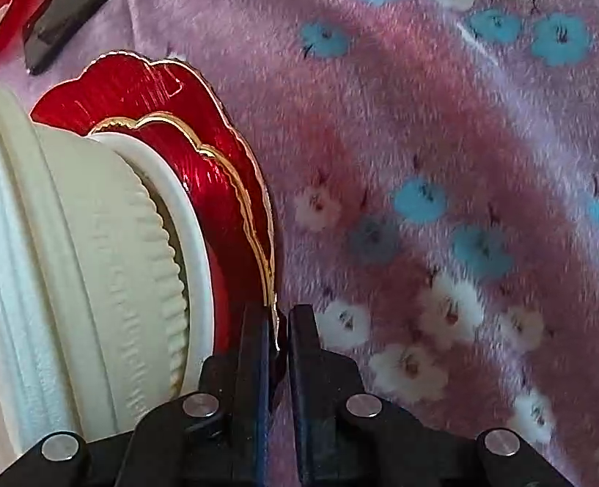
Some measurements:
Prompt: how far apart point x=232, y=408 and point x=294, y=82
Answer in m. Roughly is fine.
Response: Best guess: 0.14 meters.

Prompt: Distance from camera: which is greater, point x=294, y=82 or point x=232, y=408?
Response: The farther one is point x=294, y=82.

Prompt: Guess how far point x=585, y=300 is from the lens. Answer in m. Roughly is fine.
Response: The depth is 0.12 meters.

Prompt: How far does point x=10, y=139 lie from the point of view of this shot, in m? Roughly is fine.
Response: About 0.08 meters from the camera.

